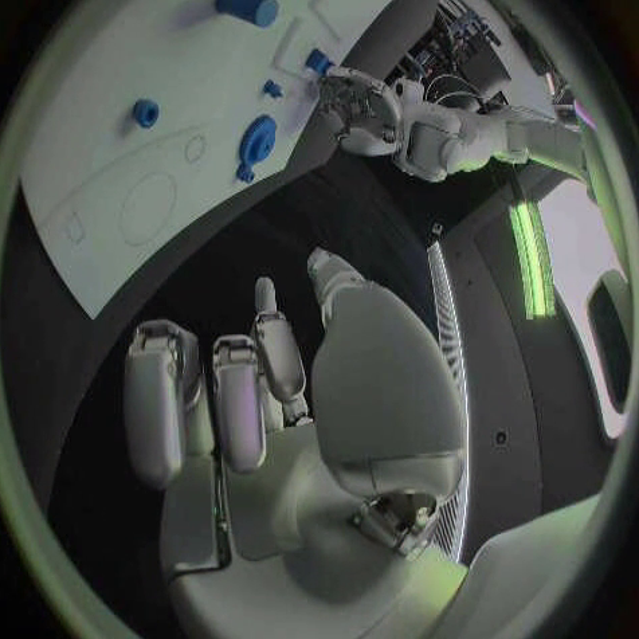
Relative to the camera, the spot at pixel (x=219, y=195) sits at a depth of 21 centimeters.
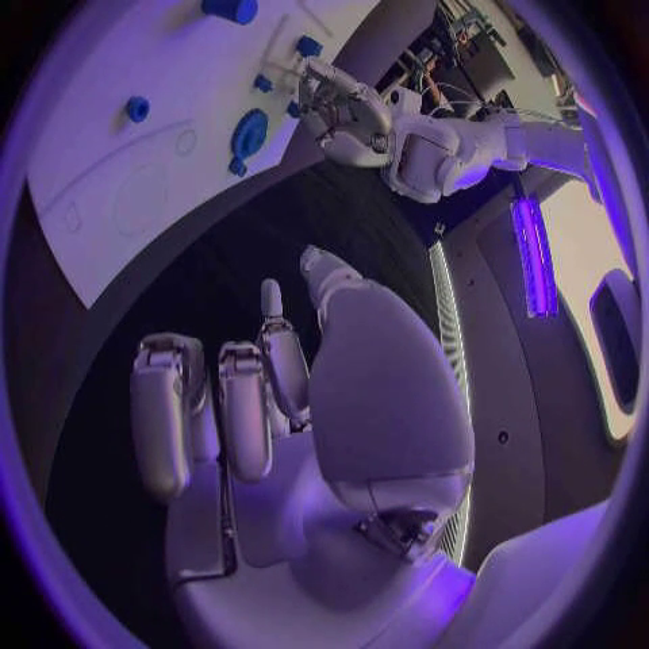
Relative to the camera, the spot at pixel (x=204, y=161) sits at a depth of 16 centimeters.
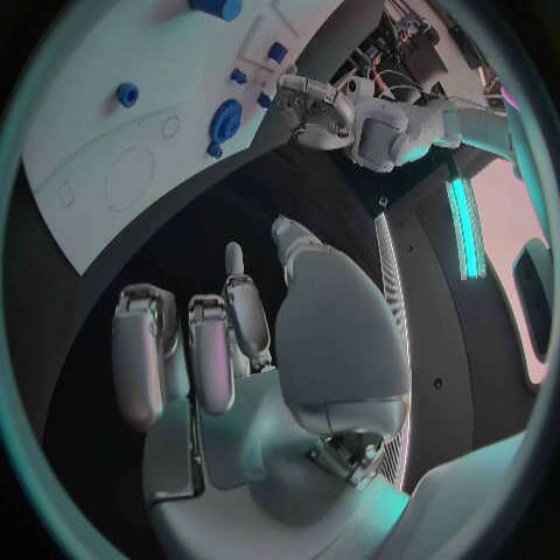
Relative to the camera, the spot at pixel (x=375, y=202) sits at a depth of 242 centimeters.
